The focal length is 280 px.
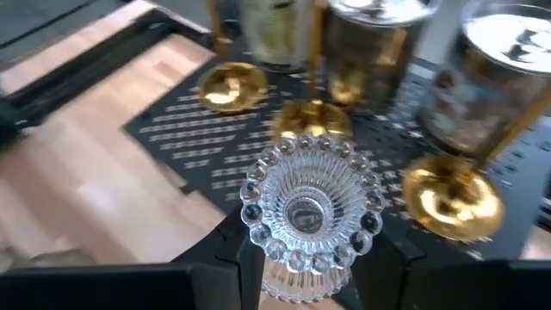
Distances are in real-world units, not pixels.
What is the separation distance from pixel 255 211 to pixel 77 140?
48.0 cm

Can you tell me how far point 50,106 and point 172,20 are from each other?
279 mm

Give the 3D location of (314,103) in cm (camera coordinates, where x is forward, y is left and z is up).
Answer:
(23.9, -2.8, 4.5)

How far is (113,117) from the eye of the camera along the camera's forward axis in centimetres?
46.2

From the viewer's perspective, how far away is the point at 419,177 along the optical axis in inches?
8.22

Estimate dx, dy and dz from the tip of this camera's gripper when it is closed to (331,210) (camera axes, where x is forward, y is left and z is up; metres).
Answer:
(-0.024, -0.005, 0.002)

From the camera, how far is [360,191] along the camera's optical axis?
0.082m

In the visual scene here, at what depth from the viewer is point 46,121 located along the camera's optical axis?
467 mm

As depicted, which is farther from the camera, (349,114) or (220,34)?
(349,114)

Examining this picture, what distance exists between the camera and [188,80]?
0.957ft

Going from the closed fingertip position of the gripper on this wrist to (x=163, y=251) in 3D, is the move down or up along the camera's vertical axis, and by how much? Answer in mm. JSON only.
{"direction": "down", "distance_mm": 97}

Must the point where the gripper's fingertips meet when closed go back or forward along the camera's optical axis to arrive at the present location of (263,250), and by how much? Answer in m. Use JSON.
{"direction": "back", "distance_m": 0.027}

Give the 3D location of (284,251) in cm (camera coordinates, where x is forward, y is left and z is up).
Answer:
(7.9, -0.1, -2.7)

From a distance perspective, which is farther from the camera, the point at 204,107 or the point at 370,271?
the point at 204,107

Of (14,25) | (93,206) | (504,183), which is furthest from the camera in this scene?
(14,25)

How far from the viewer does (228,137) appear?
24.9cm

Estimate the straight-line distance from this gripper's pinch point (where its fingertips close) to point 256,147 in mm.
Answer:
138

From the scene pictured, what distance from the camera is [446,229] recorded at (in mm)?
187

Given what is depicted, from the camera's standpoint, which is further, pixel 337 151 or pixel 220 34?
pixel 220 34

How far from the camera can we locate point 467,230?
185 mm

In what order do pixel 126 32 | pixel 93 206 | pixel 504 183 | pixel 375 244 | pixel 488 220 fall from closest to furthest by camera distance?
pixel 375 244 < pixel 488 220 < pixel 504 183 < pixel 93 206 < pixel 126 32

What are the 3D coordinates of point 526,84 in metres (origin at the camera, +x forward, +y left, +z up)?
(0.153, -0.136, 0.040)

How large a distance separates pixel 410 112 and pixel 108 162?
0.410 m

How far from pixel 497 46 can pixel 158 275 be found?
0.204 metres

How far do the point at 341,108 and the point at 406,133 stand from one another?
6.0 cm

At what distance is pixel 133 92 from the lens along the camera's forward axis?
49.1 centimetres

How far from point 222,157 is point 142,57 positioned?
42.6 centimetres
